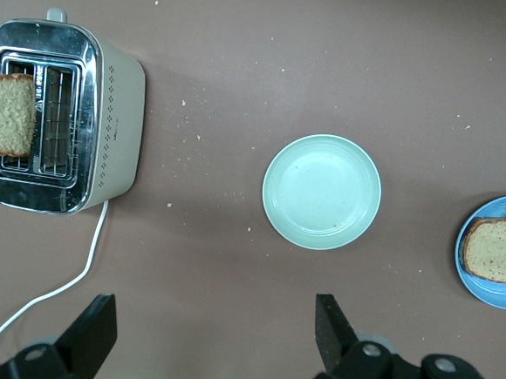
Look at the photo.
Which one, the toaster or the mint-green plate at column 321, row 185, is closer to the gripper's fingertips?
toaster
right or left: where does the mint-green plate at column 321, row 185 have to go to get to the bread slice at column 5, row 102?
left
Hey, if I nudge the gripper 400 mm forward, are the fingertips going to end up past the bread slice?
Yes
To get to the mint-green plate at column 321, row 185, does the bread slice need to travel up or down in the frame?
down
